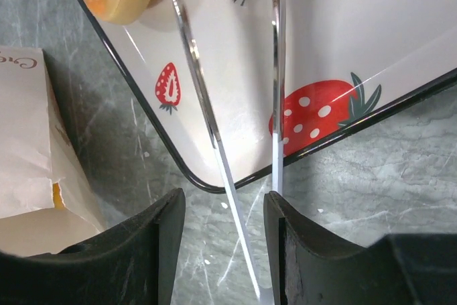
If the gripper's lateral error is its position minus the rough tan bun at (124, 15)'s, with rightward positive in the camera view, is that error positive or negative?
a. negative
b. positive
Answer:
b
Which half of the photo should I crop off to remove the part of the strawberry-print tray at (379, 51), right or left?
a. left
b. right
Answer:
b
